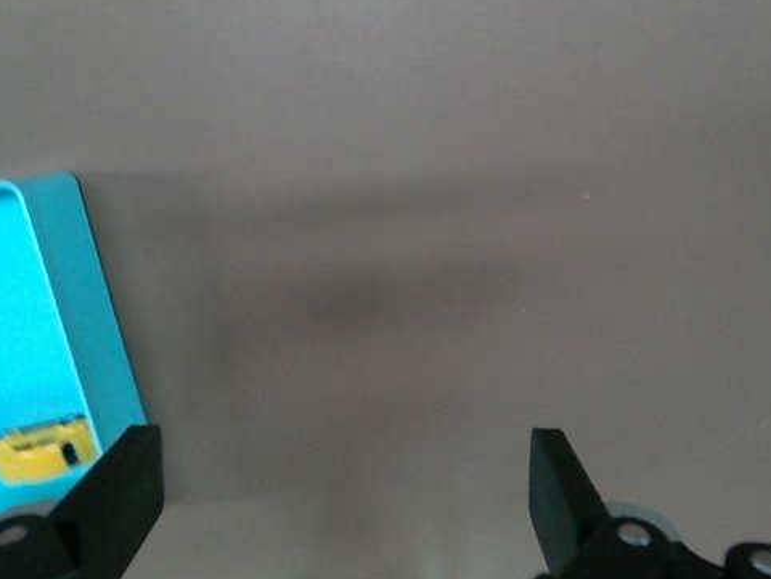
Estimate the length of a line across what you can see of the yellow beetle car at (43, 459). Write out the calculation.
Actual span ≈ 5.0 cm
Edges: (37, 427), (48, 480)
Apparent span = √((48 − 37)² + (480 − 427)²) = 54 px
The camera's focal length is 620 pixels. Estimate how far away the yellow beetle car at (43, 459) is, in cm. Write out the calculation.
Depth = focal length × actual span ÷ apparent span = 620 × 5.0 ÷ 54 = 57.4 cm
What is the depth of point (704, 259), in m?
0.581
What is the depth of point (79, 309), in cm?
50.3
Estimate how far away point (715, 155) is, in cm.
55.7
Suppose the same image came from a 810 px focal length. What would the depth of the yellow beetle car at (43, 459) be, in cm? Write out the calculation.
Depth = focal length × actual span ÷ apparent span = 810 × 5.0 ÷ 54 = 75.0 cm
